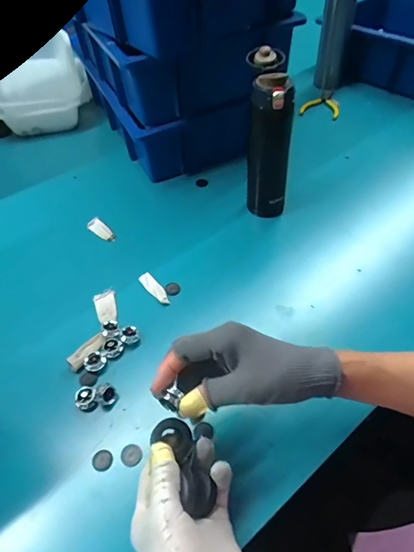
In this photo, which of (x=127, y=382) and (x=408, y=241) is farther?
(x=408, y=241)

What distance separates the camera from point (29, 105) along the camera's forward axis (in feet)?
2.651

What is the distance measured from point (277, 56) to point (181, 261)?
0.399 meters

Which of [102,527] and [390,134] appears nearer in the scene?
[102,527]

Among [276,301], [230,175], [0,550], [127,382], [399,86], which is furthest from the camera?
[276,301]

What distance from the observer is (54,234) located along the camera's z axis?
2.429 ft

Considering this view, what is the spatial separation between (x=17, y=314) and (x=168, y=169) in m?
0.375

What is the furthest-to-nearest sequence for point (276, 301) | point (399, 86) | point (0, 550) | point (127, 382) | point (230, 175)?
point (276, 301), point (399, 86), point (230, 175), point (127, 382), point (0, 550)

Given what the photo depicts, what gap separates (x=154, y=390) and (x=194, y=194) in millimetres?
445

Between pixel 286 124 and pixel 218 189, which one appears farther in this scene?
pixel 218 189

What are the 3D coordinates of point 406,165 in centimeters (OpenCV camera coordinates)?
(48.8, -27.1, 97.0)

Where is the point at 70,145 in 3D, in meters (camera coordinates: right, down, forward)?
(-0.281, -0.270, 0.818)

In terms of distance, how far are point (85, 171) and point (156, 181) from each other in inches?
5.45

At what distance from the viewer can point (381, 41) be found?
2.498ft

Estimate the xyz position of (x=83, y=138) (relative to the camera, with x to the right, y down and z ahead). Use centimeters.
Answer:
(-25.9, -28.8, 82.8)

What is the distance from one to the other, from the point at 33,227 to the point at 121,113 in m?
0.263

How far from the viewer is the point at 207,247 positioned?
2.521ft

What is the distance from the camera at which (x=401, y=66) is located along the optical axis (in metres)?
0.781

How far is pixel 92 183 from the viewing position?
748 millimetres

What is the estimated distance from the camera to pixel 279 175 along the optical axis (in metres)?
0.596

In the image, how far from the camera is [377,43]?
773 mm

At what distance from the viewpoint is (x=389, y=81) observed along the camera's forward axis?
0.823m

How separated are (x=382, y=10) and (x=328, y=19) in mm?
301
